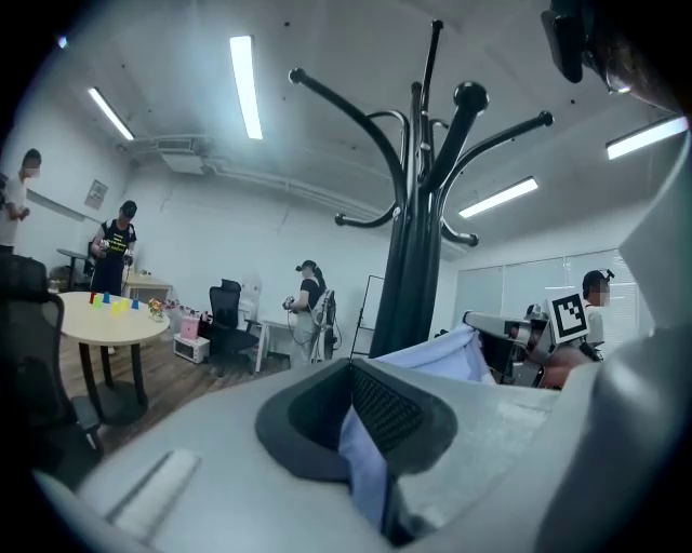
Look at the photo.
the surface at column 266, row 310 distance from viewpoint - 2384 mm
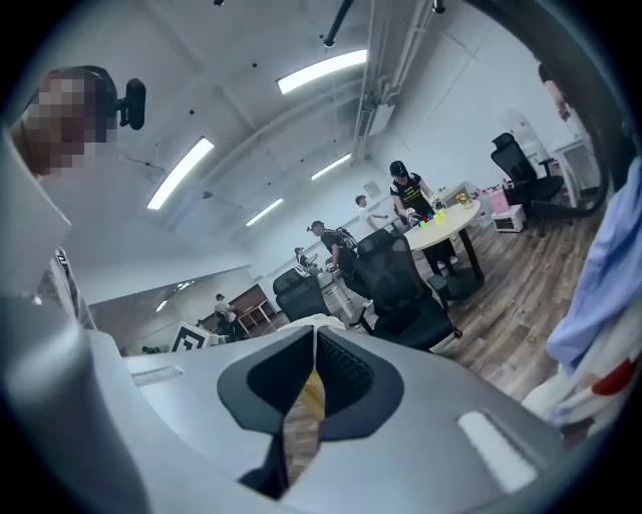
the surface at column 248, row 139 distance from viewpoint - 2036 mm
